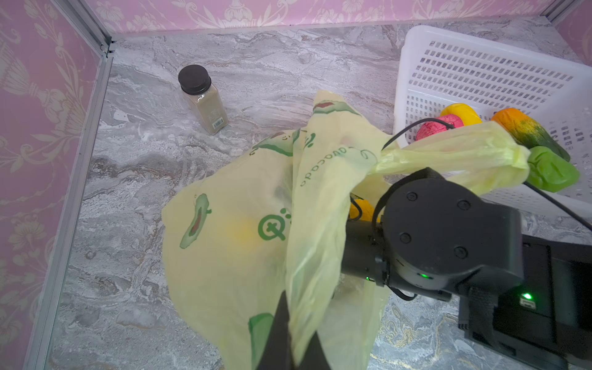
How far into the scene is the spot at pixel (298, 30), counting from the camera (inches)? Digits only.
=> 19.7
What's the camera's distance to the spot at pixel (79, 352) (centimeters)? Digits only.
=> 26.7
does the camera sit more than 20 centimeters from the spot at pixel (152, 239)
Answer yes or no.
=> yes
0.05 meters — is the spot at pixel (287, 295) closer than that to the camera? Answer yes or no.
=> no
